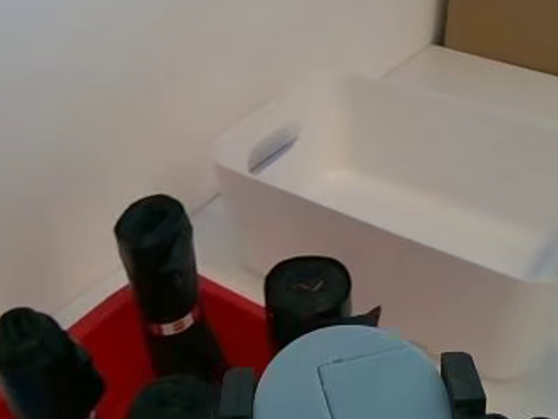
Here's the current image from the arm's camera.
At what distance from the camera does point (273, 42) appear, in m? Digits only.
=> 0.678
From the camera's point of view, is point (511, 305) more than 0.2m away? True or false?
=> true
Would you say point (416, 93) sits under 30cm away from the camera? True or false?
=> false
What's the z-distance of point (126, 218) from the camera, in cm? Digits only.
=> 39.9
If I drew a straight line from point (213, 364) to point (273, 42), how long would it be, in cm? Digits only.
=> 35.2
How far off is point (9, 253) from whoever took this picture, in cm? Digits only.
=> 51.1
